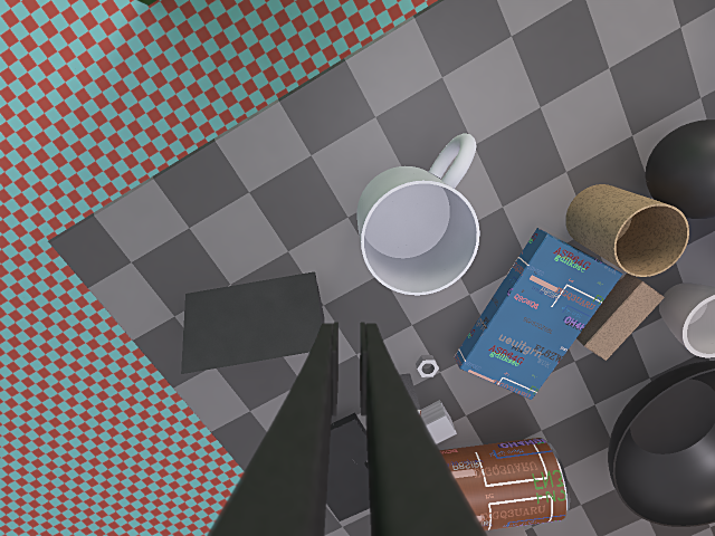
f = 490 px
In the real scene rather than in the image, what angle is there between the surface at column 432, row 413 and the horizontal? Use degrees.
about 90 deg
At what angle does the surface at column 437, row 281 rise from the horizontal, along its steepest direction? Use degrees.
about 89 deg
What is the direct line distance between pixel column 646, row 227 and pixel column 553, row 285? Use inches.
about 3 inches
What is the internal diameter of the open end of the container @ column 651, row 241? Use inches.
about 2 inches
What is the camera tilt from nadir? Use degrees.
about 20 deg
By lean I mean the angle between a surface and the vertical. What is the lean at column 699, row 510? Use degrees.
about 21 deg
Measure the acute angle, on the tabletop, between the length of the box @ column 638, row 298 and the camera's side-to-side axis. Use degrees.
about 56 deg
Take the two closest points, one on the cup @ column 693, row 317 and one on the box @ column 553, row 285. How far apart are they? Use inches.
about 2 inches
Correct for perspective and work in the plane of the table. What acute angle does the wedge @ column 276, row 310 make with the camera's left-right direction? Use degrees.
about 9 deg
